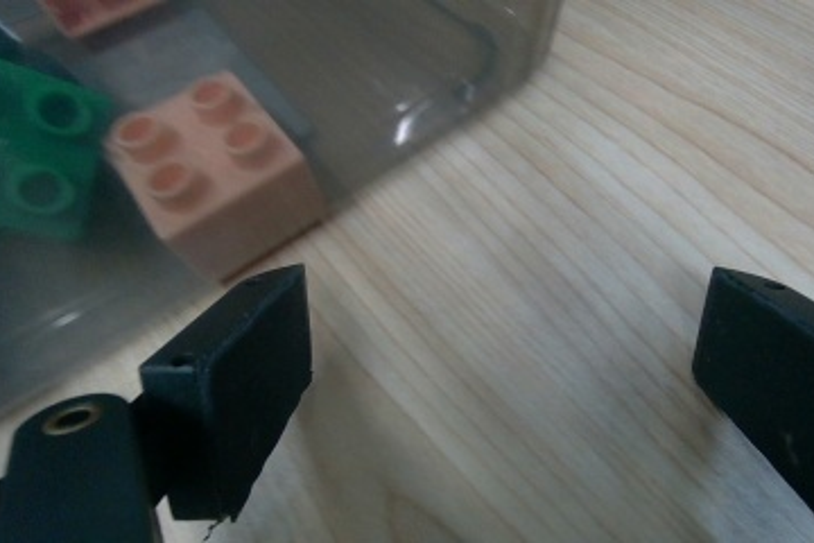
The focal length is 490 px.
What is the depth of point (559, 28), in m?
0.154
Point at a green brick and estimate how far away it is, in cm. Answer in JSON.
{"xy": [30, 159], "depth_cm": 9.7}
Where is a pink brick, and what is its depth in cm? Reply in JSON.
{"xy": [213, 170], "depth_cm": 10.0}
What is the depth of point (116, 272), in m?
0.116
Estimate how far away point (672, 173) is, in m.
0.126
